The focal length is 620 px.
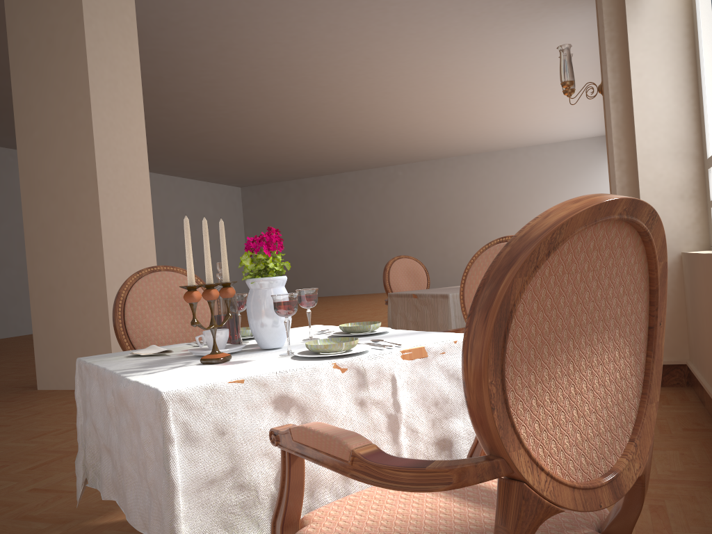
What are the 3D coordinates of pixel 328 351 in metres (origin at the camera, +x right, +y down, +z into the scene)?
(-0.06, 0.16, 1.30)

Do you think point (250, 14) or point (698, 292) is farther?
point (250, 14)

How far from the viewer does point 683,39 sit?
3598mm

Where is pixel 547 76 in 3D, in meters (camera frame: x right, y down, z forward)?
(3.43, -3.54, 11.04)

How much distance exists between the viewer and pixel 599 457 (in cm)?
84

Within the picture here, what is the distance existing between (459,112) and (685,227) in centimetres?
1005

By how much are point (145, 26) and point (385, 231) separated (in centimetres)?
1280

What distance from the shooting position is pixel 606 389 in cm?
86

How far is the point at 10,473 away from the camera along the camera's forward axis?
301 centimetres

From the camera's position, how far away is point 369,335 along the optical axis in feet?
5.43

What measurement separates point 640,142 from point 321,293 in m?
17.2

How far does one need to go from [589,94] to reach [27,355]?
1121cm

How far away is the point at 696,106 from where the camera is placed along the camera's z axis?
3.59 meters

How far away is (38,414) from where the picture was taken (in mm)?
4398

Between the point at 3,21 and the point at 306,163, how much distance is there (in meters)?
11.1

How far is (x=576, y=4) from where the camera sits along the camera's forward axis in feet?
25.9

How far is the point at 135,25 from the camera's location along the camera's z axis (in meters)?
5.78

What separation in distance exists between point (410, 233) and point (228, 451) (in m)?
18.5

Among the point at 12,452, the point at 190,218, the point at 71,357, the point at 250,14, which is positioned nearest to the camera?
the point at 12,452

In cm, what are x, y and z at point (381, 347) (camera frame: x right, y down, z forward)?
(6, 16, 135)

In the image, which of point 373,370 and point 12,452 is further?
point 12,452

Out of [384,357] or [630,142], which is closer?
[384,357]

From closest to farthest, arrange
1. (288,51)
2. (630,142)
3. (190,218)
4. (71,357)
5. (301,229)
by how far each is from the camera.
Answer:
(630,142) → (71,357) → (288,51) → (190,218) → (301,229)
